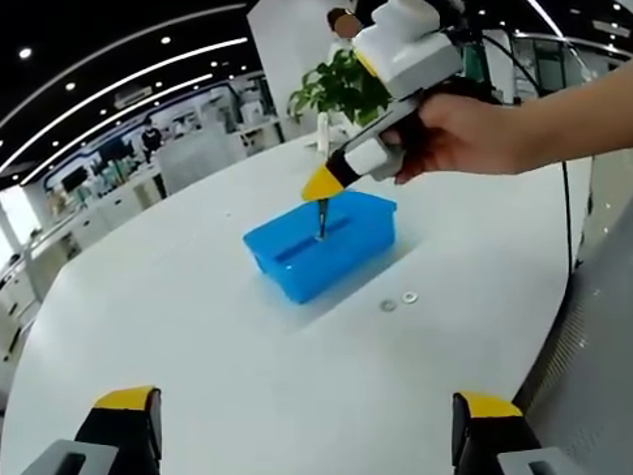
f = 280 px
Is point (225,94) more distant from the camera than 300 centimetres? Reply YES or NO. YES
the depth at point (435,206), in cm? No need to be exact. 41 centimetres
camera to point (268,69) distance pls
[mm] 3088 millimetres
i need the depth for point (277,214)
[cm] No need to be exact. 52 centimetres
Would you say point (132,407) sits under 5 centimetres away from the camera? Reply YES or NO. NO
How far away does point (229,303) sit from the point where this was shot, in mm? 330 millimetres
